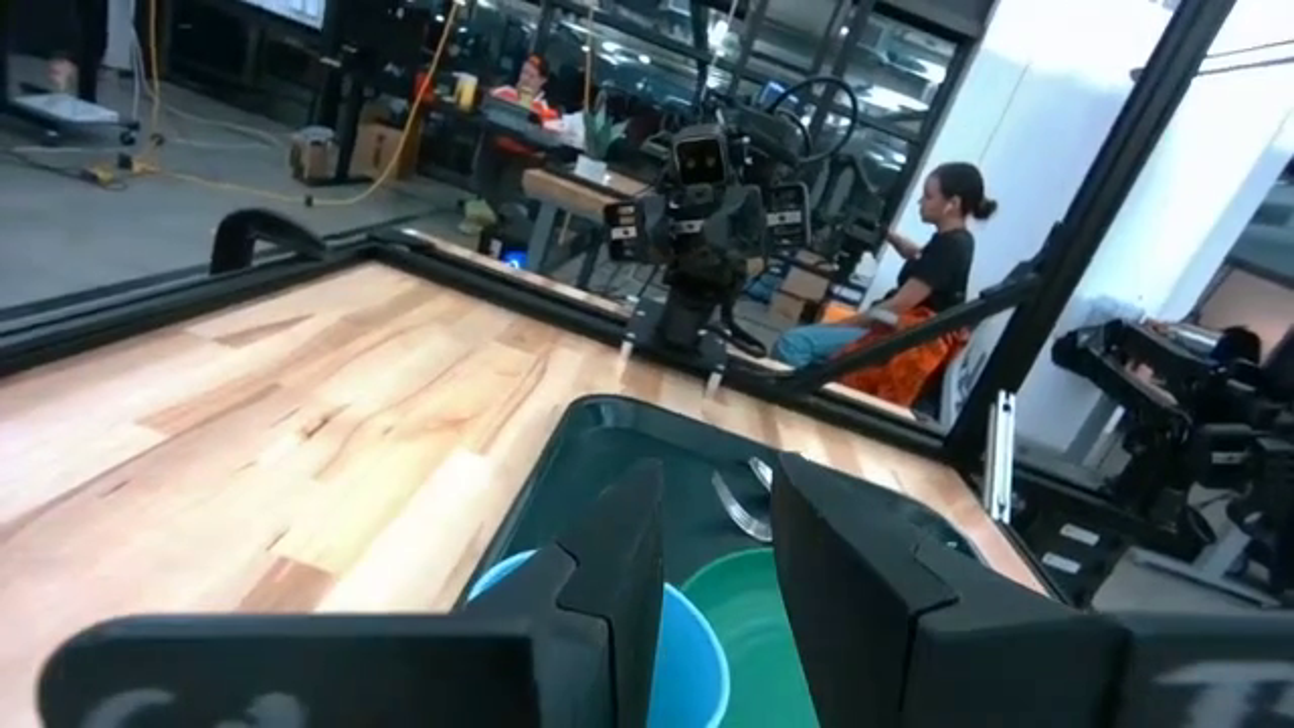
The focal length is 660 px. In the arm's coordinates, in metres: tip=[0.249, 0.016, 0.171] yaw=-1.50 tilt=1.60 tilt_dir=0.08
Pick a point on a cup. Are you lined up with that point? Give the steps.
Cup: at (690, 678)
Spot straight below the gripper: below the image
Offset right in the image ≈ 0.032 m
Offset up in the image ≈ 0.056 m
Image right, in the arm's axes = (cos(yaw), sin(yaw)) = (cos(-1.50), sin(-1.50)) = (0.071, -0.997)
Image up, in the arm's axes = (-sin(yaw), cos(yaw)) = (0.997, 0.071)
Move = offset right × image right + offset up × image up = 0.032 × (0.071, -0.997) + 0.056 × (0.997, 0.071) = (0.058, -0.028) m
New position = tip + move = (0.249, 0.016) + (0.058, -0.028) = (0.307, -0.012) m
Length of the move = √(0.058² + (-0.028)²) = 0.064 m
Lined up (within 0.02 m)? 0.064 ≥ 0.02, so no
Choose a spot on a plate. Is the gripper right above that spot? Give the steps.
Plate: at (734, 593)
Spot straight below the gripper: below the image
Offset right in the image ≈ 0.091 m
Offset up in the image ≈ 0.204 m
Image right, in the arm's axes = (cos(yaw), sin(yaw)) = (cos(-1.50), sin(-1.50)) = (0.071, -0.997)
Image up, in the arm's axes = (-sin(yaw), cos(yaw)) = (0.997, 0.071)
Move = offset right × image right + offset up × image up = 0.091 × (0.071, -0.997) + 0.204 × (0.997, 0.071) = (0.210, -0.076) m
New position = tip + move = (0.249, 0.016) + (0.210, -0.076) = (0.459, -0.060) m
Length of the move = √(0.210² + (-0.076)²) = 0.223 m
Lined up (within 0.02 m)? 0.223 ≥ 0.02, so no
